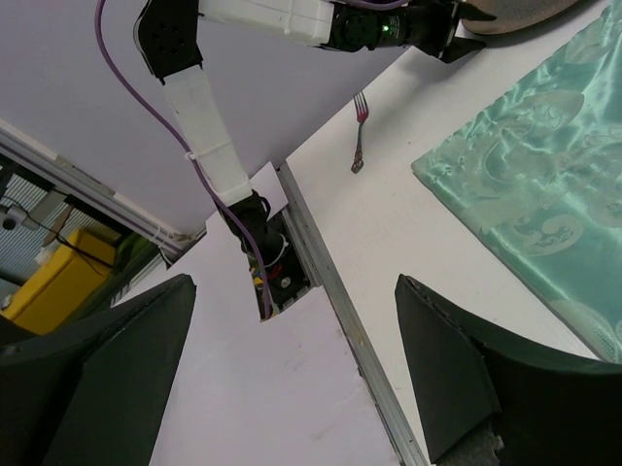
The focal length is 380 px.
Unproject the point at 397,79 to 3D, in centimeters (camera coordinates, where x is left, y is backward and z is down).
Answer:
(-17.2, -75.1, -31.7)

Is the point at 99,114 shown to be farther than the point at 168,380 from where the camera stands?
Yes

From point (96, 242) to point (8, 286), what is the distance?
37.66 inches

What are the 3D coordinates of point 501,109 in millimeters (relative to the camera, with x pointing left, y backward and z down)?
(-269, -535, -184)

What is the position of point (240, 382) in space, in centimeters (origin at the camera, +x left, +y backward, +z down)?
(10.8, -57.9, 22.0)

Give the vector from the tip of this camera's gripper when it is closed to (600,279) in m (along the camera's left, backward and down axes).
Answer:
(-0.274, -0.199, 0.021)

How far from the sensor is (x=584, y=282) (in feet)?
1.17

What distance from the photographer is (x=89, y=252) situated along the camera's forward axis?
344.6 cm

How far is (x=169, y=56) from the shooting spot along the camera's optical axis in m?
0.44

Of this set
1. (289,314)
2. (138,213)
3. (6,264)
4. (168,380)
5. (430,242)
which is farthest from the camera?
(6,264)

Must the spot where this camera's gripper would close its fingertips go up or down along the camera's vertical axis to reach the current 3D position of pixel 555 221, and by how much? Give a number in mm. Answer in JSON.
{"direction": "up", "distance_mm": 35}

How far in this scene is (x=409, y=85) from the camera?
71.4 cm

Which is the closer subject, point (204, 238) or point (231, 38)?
point (231, 38)

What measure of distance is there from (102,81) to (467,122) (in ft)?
2.15

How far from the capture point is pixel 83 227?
3.52 metres

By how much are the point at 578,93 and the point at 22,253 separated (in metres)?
4.28

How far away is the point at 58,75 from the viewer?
0.69 meters

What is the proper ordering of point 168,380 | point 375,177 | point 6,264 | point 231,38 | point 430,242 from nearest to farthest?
point 168,380, point 430,242, point 375,177, point 231,38, point 6,264

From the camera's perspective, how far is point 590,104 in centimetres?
44.9

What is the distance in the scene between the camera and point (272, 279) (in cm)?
64.3

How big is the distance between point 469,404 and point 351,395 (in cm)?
39.5

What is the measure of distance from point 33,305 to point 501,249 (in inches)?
155.48

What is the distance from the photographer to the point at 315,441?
446 millimetres

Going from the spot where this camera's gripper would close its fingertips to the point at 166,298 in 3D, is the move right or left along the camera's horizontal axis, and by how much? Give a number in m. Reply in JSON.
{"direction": "left", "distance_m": 0.039}

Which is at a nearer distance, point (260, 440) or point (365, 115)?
point (260, 440)

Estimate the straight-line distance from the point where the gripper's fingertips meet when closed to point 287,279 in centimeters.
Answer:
47.9

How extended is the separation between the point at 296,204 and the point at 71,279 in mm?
3347
